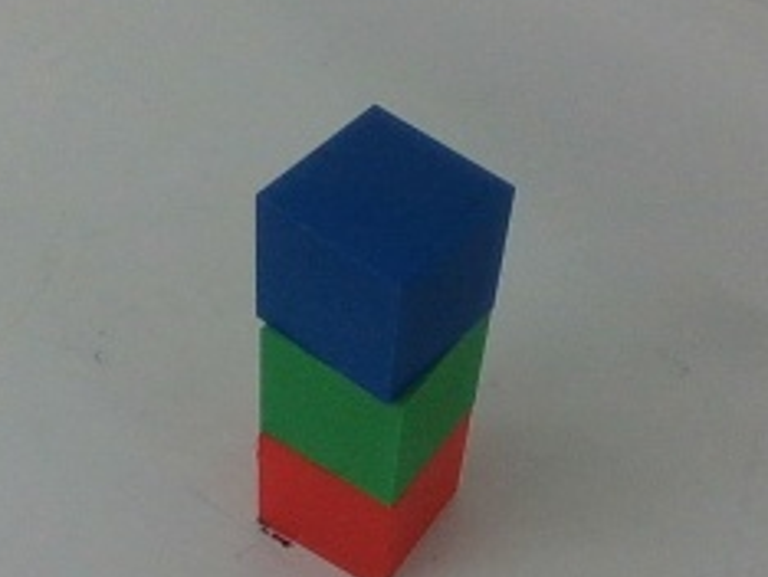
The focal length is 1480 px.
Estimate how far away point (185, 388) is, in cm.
54.0
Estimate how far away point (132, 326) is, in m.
0.557
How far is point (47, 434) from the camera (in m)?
0.523
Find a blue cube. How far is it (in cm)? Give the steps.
Pixel: (385, 211)
Opposite edges: (310, 353), (443, 146)
Apparent span = sqrt((443 - 310)^2 + (353 - 146)^2) = 246 px
Actual span ≈ 6.7 cm
Depth = focal length * actual span / apparent span = 1480 * 6.7 / 246 = 40.3 cm
